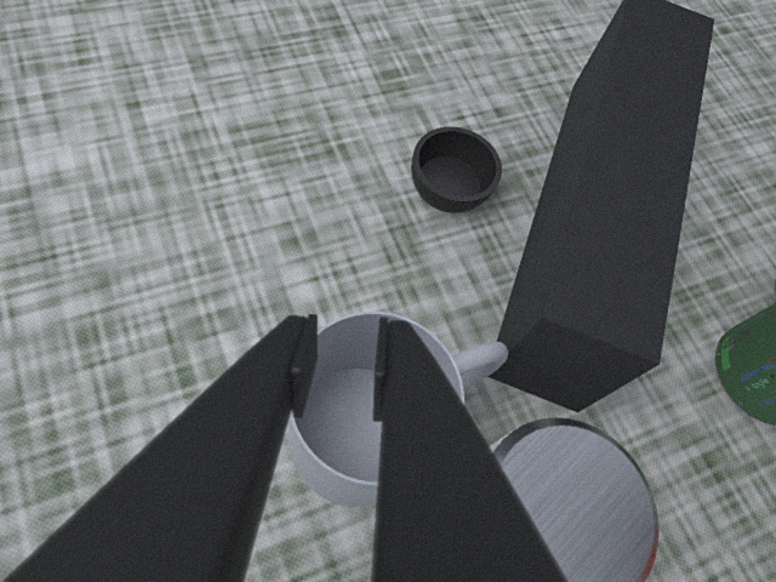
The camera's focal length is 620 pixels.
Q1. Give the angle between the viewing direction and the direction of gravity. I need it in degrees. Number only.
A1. 27

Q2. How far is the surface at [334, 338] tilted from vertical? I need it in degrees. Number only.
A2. 0

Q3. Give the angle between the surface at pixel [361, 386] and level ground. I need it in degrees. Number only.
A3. 0

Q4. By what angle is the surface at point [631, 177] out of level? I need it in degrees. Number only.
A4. 0

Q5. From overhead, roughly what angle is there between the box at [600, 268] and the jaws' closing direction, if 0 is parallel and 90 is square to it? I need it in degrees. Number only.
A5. 73

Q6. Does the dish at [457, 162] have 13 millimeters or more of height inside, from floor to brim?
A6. Yes

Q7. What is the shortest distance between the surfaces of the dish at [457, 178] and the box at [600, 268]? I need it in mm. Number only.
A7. 32

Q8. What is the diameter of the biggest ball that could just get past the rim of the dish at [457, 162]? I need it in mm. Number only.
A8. 51

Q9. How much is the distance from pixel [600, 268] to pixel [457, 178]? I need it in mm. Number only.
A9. 146

